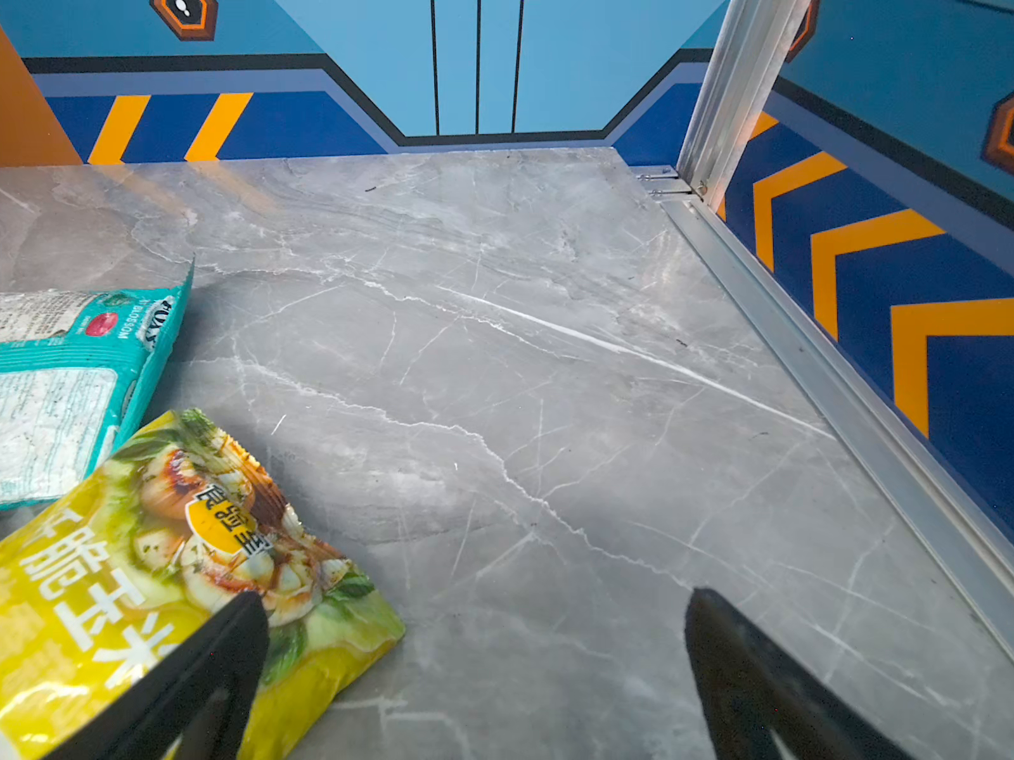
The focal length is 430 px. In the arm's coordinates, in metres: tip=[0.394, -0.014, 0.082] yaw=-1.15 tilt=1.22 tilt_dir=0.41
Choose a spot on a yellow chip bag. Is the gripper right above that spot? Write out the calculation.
Yellow chip bag: at (55, 621)
Where the gripper would land: (466, 677)
Gap right in the image ~ -0.110 m
Gap up in the image ~ 0.006 m
Image right, in the arm's axes = (cos(yaw), sin(yaw)) = (cos(-1.15), sin(-1.15)) = (0.408, -0.913)
Image up, in the arm's axes = (-sin(yaw), cos(yaw)) = (0.913, 0.408)
Move = gap right * image right + gap up * image up = -0.110 * (0.408, -0.913) + 0.006 * (0.913, 0.408) = (-0.039, 0.103) m
Goal = tip + move = (0.394, -0.014) + (-0.039, 0.103) = (0.355, 0.089) m
Length of the move = sqrt((-0.039)**2 + 0.103**2) = 0.110 m
Lined up (within 0.02 m)? 0.110 >= 0.02, so no
